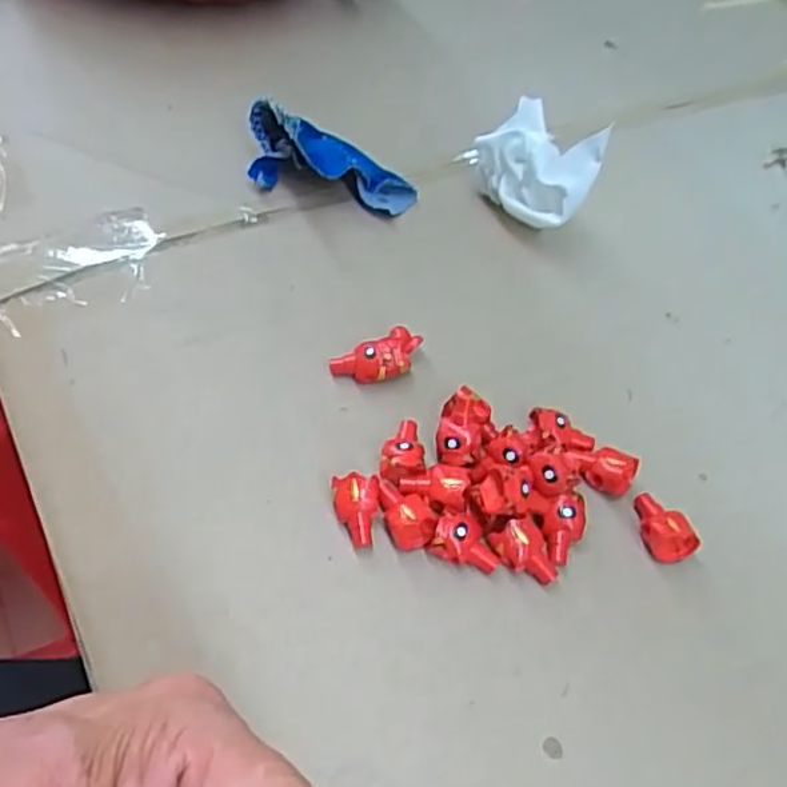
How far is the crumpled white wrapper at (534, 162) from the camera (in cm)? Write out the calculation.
Opposite edges: (474, 139), (594, 181)
Actual size ≈ 6.0 cm
Apparent size = sqrt((594 - 474)^2 + (181 - 139)^2) = 127 px
Focal length ≈ 790 px
Distance = focal length * actual size / apparent size = 790 * 6.0 / 127 = 37.3 cm
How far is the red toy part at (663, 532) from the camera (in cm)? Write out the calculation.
Opposite edges: (641, 493), (683, 560)
Actual size ≈ 2.9 cm
Apparent size = sqrt((683 - 641)^2 + (560 - 493)^2) = 79 px
Distance = focal length * actual size / apparent size = 790 * 2.9 / 79 = 29.0 cm
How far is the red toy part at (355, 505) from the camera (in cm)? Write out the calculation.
Opposite edges: (353, 471), (360, 549)
Actual size ≈ 2.8 cm
Apparent size = sqrt((360 - 353)^2 + (549 - 471)^2) = 78 px
Distance = focal length * actual size / apparent size = 790 * 2.8 / 78 = 28.4 cm
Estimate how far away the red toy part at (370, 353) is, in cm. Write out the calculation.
Opposite edges: (336, 377), (422, 336)
Actual size ≈ 3.8 cm
Apparent size = sqrt((422 - 336)^2 + (377 - 336)^2) = 95 px
Distance = focal length * actual size / apparent size = 790 * 3.8 / 95 = 31.6 cm
